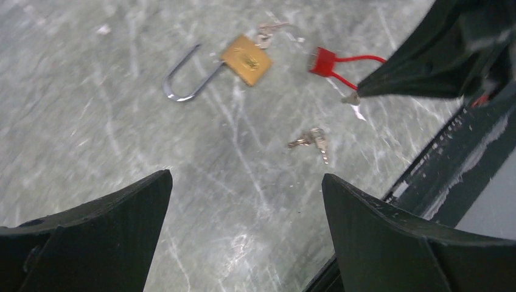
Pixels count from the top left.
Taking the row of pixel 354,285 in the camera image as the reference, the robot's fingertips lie above it.
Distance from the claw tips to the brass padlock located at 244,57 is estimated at 237 mm.
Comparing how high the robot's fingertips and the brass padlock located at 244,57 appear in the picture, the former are lower.
